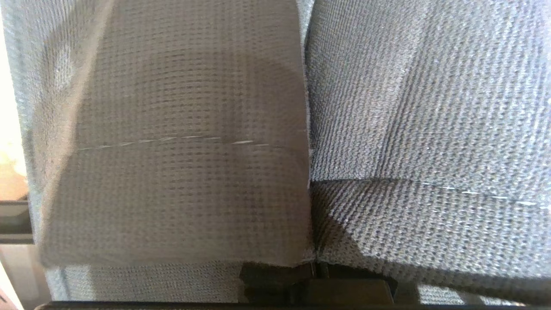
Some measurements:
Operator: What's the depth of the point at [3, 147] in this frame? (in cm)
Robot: Approx. 47.8 cm.
